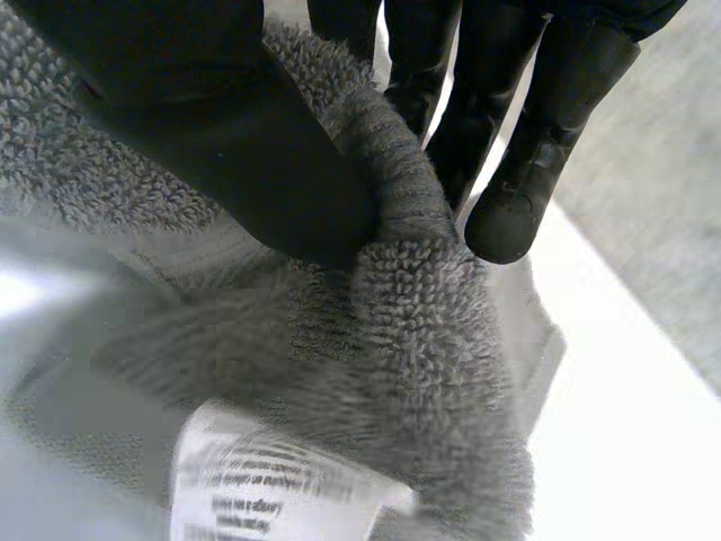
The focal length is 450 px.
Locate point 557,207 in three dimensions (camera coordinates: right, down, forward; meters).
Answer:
(0.252, -0.074, 0.555)

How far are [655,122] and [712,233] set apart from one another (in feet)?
0.45

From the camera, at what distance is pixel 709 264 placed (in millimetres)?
488

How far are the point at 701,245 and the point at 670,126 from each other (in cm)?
13.5

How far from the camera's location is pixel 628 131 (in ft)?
1.62

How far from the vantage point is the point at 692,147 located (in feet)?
1.53

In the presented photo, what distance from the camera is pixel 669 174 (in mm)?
485

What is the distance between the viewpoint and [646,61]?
0.47 m

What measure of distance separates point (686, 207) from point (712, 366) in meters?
0.19

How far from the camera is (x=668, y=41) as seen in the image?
456 mm

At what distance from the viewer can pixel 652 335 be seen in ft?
1.70

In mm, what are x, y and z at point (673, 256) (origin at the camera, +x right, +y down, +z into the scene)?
(362, -12, 504)

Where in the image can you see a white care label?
(269, 484)

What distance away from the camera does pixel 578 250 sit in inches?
20.65

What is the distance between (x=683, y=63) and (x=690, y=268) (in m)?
0.22
